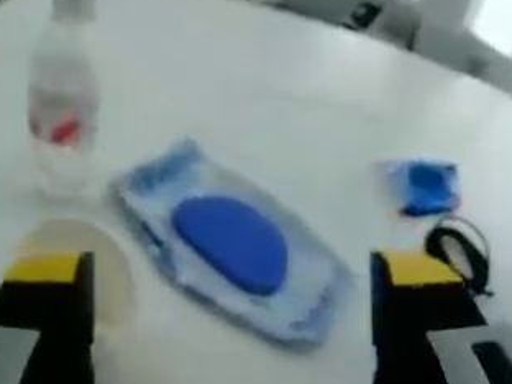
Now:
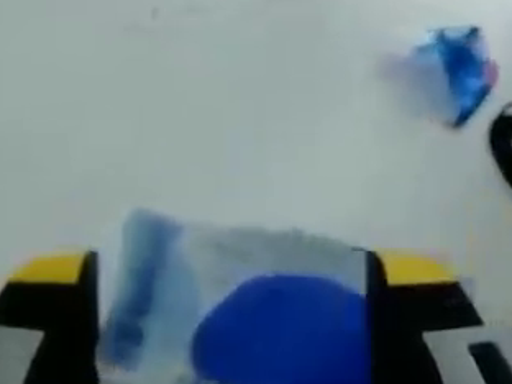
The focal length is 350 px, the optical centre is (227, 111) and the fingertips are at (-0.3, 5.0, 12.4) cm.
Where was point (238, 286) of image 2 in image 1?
[221, 194]
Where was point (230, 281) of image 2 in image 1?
[218, 190]
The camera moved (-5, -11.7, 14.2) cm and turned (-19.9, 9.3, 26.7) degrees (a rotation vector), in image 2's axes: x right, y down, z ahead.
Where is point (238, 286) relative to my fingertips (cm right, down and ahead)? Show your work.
Match in image 1: (221, 194)
Lens distortion: large, but it has little effect on this depth
With the camera's turn undone = (221, 194) rotated by (19.9, -9.3, -26.7) degrees = (176, 82)
Shift in y = 82 - 286 = -204 px
Pixels from centre = 82 - 111 = -29 px
Depth = (focal length · move down - pixels from centre · move ahead) / shift = (350 · (-11.7) - (-29) · 14.2) / (-204) = (-4095 - (-411.8)) / (-204) = -3683.2 / (-204) = 18.1 cm
Right of the camera ≈ 0.6 cm
Down from the camera ≈ 10.0 cm
Offset = (right, down, depth) - fingertips = (0.6, 10.0, 18.1) - (-0.3, 5.0, 12.4) = (0.9, 5.0, 5.7) cm
If I closed now, would that point be between the fingertips? no
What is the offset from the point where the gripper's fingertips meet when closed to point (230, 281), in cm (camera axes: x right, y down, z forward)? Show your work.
Match in image 1: (218, 190)
Lens distortion: large, but it has little effect on this depth
With the camera's turn undone = (218, 190) rotated by (19.9, -9.3, -26.7) degrees = (171, 80)
Shift in y = 80 - 281 = -201 px
Pixels from centre = 80 - 111 = -31 px
Depth = (focal length · move down - pixels from centre · move ahead) / shift = (350 · (-11.7) - (-31) · 14.2) / (-201) = (-4095 - (-440.2)) / (-201) = -3654.8 / (-201) = 18.2 cm
Right of the camera ≈ 0.2 cm
Down from the camera ≈ 9.7 cm
Offset = (right, down, depth) - fingertips = (0.2, 9.7, 18.2) - (-0.3, 5.0, 12.4) = (0.5, 4.7, 5.8) cm
If I closed now, would that point be between the fingertips? no
